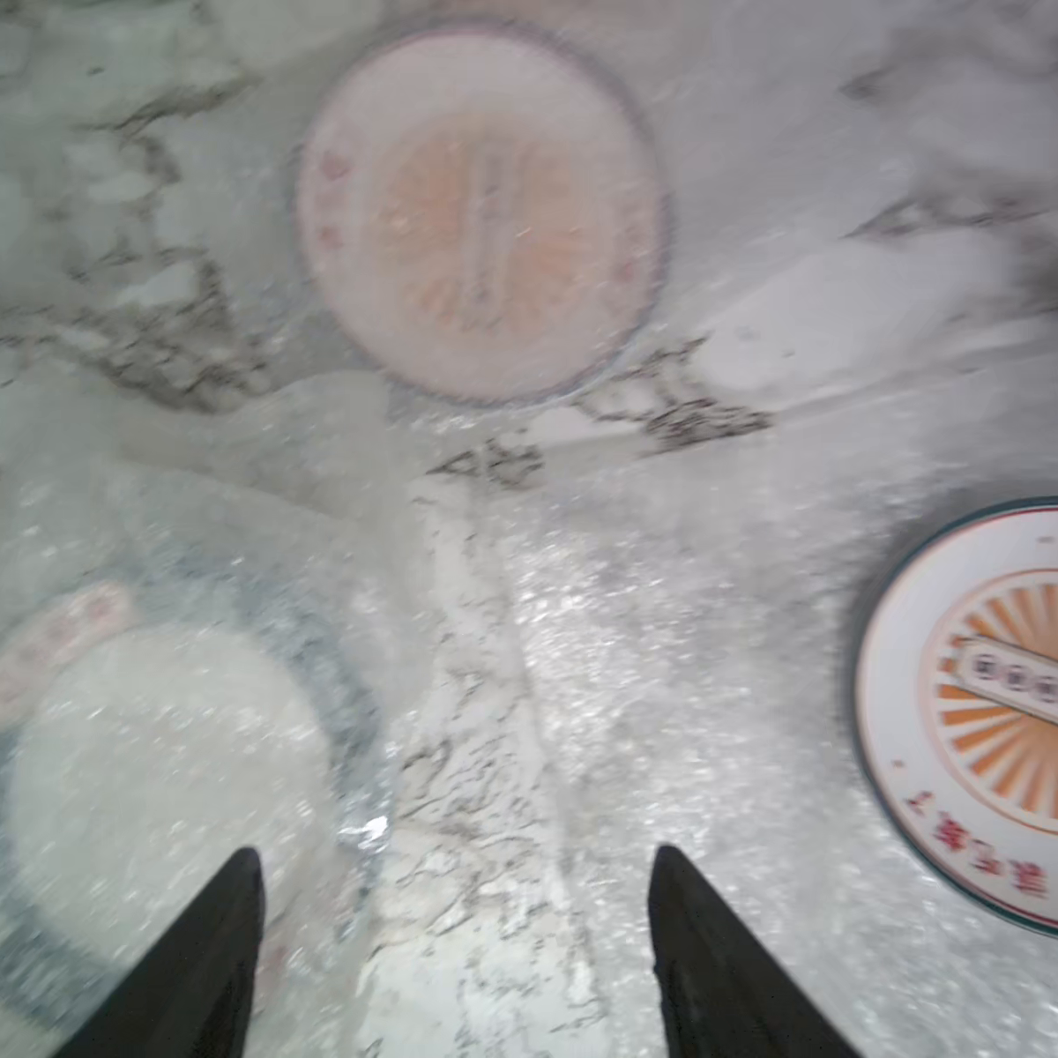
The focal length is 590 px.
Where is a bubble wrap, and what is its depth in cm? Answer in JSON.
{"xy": [689, 567], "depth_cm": 27.7}
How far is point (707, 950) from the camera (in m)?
0.069
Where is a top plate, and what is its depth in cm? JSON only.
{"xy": [484, 236], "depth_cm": 28.2}
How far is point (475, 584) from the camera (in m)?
0.269
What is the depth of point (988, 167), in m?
0.306
